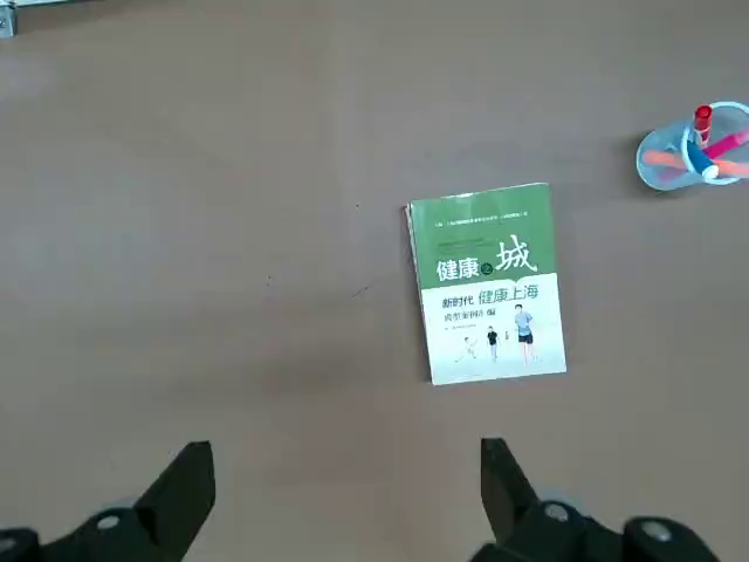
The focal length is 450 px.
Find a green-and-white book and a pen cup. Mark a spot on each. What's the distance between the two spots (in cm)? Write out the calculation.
Green-and-white book: pixel (488, 282), depth ≈ 57.5 cm
Pen cup: pixel (693, 144), depth ≈ 52.5 cm
Offset in the image plane ≈ 27.9 cm
Depth offset = 57.5 − 52.5 = 5.0 cm
Straight-line distance = √(offset in the image plane² + depth offset²) = √(27.9² + 5.0²) = 28.3 cm
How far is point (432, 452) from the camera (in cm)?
63.9
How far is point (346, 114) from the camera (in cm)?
60.1
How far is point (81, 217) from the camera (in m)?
0.623
